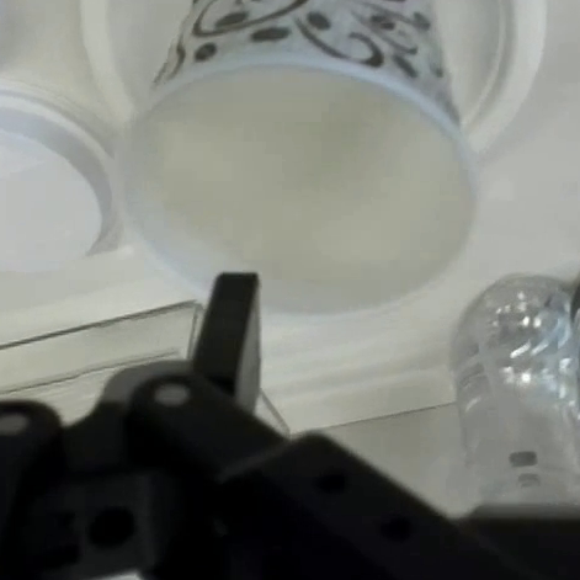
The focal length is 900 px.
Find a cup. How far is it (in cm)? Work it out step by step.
Location: (297, 163)
Opposite edges: (124, 141), (440, 60)
Size in the image = √((440 - 124)² + (141 - 60)²) = 326 px
True size ≈ 7.3 cm
Distance = focal length × true size / size in the image = 900 × 7.3 / 326 = 20.2 cm
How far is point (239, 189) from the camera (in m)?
0.210
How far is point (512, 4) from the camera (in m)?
0.289
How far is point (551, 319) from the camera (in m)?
0.390
